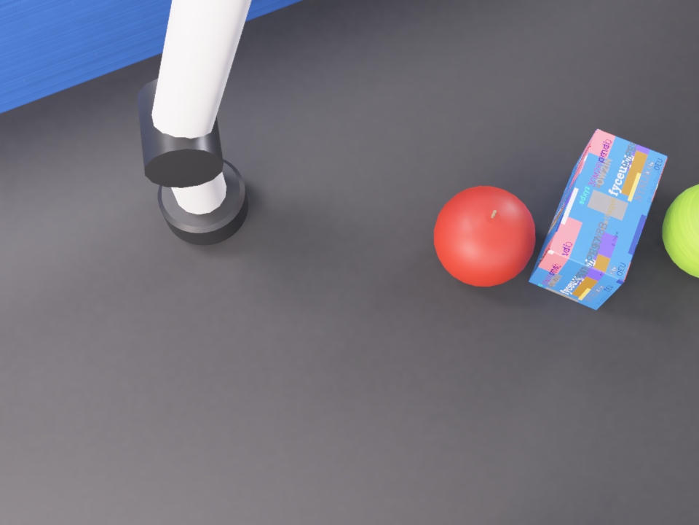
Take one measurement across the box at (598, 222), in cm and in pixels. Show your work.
Physical span ≈ 14.0 cm
Opposite edges: (569, 298), (631, 142)
Span in pixels = sqrt((631 - 569)^2 + (298 - 142)^2) = 168 px
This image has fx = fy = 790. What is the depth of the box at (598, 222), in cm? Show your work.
Distance from the camera = focal length * physical span / span in pixels = 790 * 14.0 / 168 = 65.8 cm
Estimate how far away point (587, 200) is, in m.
0.637
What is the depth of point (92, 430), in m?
0.636
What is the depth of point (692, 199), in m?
0.647
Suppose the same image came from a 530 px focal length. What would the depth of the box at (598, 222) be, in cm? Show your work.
Distance from the camera = focal length * physical span / span in pixels = 530 * 14.0 / 168 = 44.2 cm
